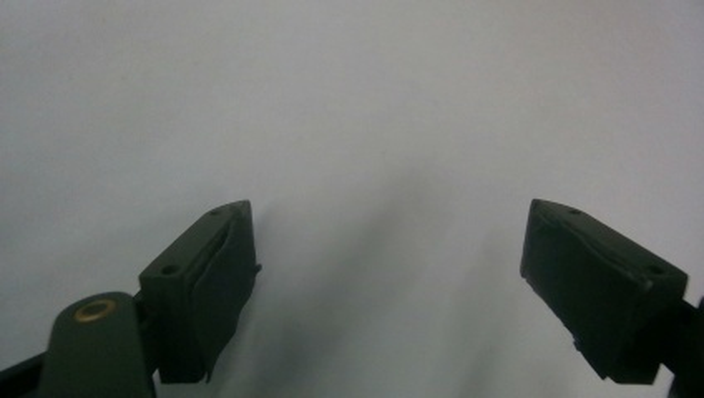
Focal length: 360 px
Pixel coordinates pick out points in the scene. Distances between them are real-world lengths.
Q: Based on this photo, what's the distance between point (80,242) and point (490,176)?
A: 14.3 centimeters
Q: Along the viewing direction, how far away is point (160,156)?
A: 11.5 centimeters
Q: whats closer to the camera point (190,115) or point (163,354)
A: Point (163,354)
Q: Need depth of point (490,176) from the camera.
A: 14.6 centimeters
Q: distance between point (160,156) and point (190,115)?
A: 1.7 centimeters
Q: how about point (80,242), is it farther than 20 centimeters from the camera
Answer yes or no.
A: No
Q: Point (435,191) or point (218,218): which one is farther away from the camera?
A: Point (435,191)
